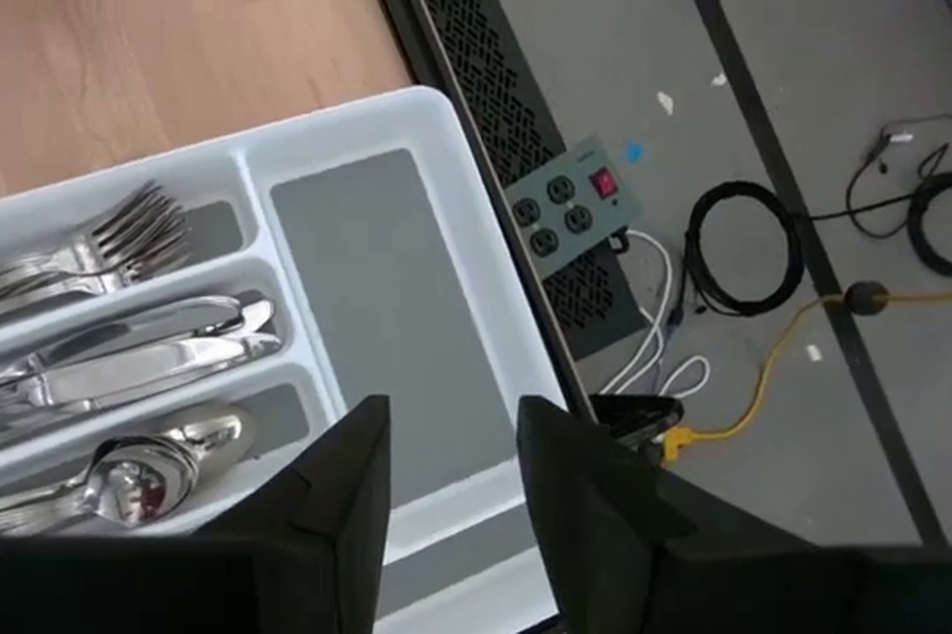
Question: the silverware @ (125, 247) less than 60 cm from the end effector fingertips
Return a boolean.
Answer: true

